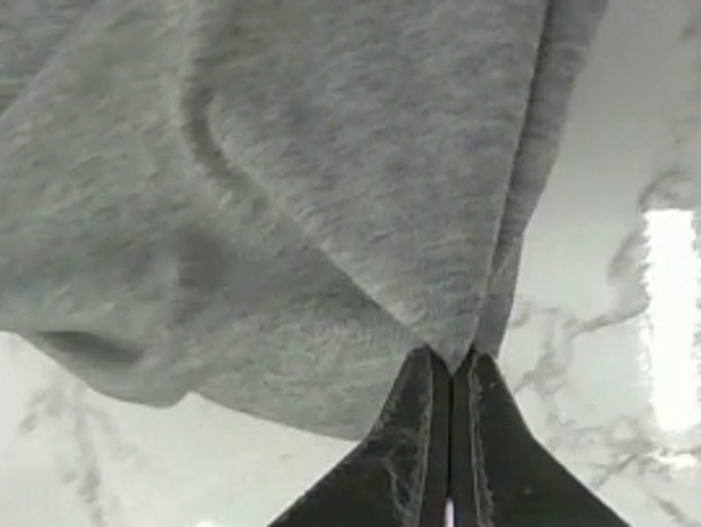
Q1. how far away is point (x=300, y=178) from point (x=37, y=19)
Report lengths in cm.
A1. about 8.7 centimeters

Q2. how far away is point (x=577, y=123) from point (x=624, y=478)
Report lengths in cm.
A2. about 9.3 centimeters

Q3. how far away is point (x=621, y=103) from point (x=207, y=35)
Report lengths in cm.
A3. about 9.6 centimeters

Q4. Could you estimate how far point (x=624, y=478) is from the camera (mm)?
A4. about 261 millimeters

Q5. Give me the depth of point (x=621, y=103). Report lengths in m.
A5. about 0.234 meters

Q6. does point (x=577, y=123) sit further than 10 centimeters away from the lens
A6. yes

